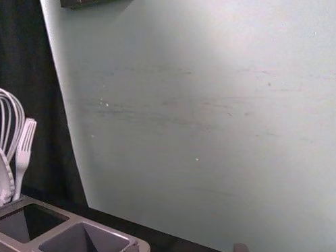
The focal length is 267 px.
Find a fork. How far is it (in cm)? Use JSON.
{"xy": [25, 146], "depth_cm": 25.8}
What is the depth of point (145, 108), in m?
0.789
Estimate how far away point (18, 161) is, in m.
0.254
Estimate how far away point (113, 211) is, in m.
1.009
